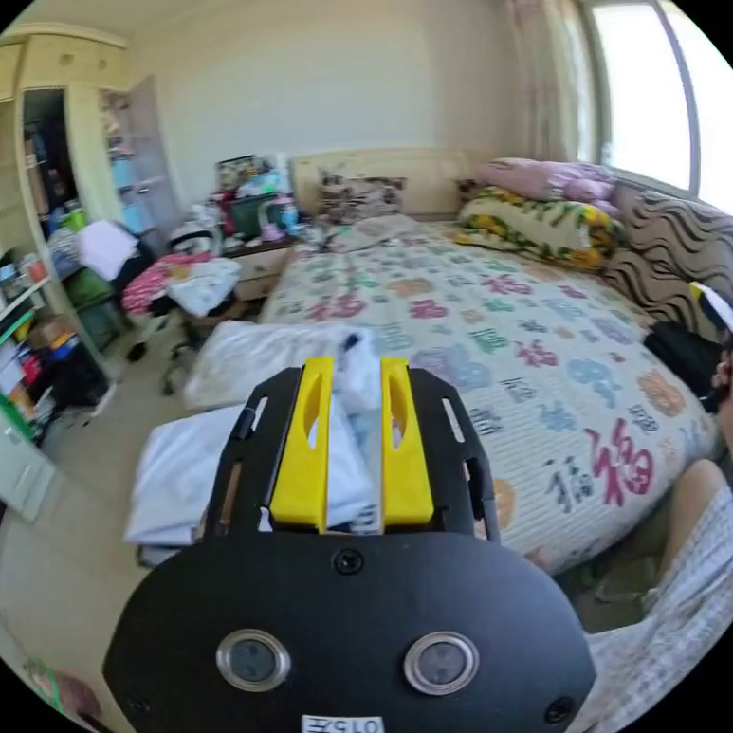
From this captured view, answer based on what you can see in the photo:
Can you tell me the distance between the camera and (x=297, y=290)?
1.062 metres

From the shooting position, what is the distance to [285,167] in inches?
63.40

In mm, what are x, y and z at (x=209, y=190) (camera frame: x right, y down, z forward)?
(-1237, -1383, 1586)

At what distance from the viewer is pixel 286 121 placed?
4.703 ft

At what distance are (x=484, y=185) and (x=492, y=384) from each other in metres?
1.780

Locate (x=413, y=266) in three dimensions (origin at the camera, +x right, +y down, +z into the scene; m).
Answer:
(0.219, -0.450, 1.151)

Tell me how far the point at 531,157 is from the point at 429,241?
124.9cm

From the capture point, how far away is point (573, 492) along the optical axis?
0.349 metres

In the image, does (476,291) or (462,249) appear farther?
(462,249)

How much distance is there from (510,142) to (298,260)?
2.155 m

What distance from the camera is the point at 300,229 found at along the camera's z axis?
1.627 metres

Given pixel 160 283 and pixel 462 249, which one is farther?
pixel 462 249

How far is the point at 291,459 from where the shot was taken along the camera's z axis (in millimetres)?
75

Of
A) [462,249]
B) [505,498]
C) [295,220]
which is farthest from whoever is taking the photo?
[295,220]

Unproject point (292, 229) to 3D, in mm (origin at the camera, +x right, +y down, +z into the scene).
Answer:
(-498, -932, 1620)

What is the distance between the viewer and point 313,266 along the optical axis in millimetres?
1248

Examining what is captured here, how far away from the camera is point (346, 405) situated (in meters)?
0.380

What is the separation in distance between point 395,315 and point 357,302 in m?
0.157

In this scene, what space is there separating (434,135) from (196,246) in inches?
77.65

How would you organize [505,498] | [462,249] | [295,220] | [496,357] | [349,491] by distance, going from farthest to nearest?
1. [295,220]
2. [462,249]
3. [496,357]
4. [505,498]
5. [349,491]

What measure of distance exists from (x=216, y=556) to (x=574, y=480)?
0.539m

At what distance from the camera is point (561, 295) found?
2.919ft
